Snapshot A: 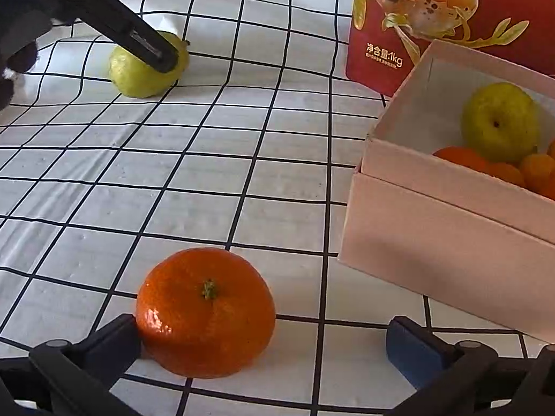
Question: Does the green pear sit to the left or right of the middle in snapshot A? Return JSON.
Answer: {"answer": "right"}

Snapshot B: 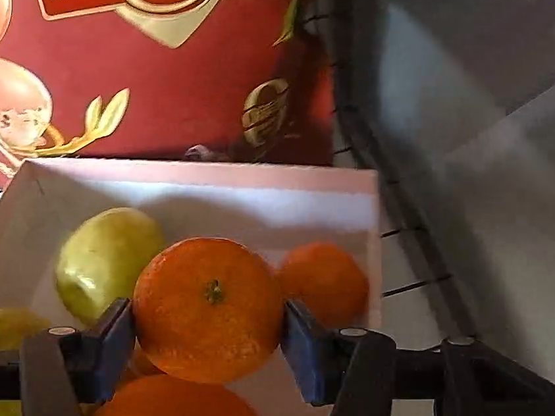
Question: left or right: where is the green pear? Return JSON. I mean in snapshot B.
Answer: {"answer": "left"}

